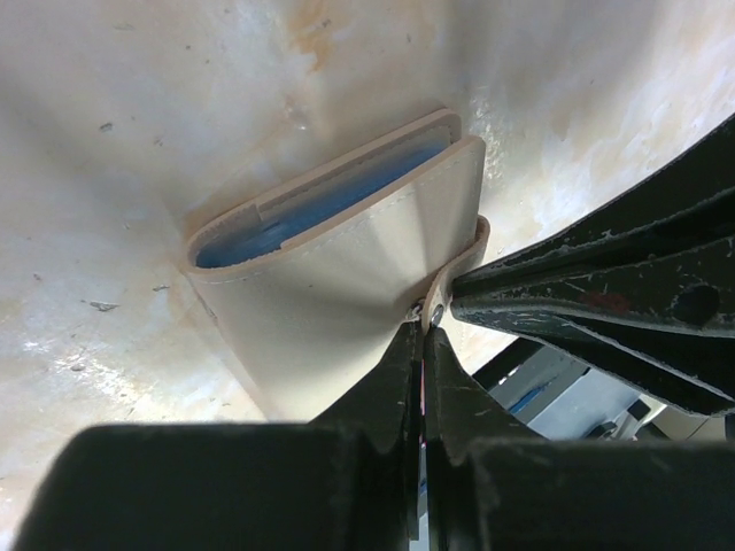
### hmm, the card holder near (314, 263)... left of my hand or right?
I'd say left.

